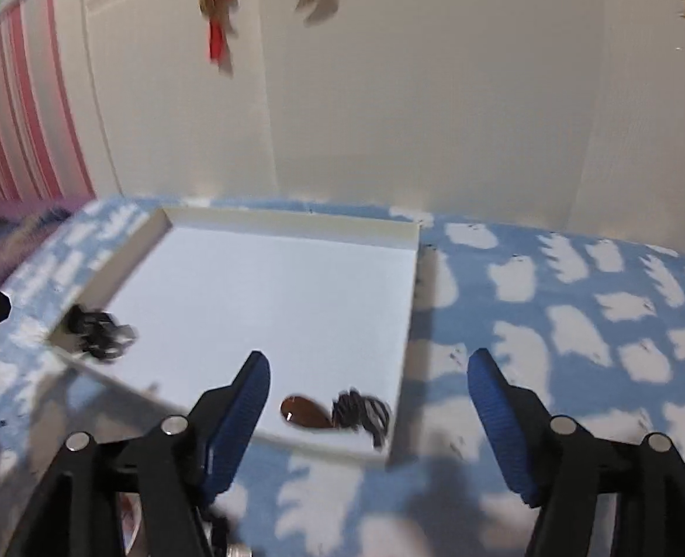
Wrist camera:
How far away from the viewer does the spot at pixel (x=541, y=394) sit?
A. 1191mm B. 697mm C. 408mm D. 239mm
D
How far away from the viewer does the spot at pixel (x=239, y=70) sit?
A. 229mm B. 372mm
B
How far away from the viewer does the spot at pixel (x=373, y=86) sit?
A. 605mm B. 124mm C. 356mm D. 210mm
C
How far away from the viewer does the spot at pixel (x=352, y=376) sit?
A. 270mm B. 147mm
A
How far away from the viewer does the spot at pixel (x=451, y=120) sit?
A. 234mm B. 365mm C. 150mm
B
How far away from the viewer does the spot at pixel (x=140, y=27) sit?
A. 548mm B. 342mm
B
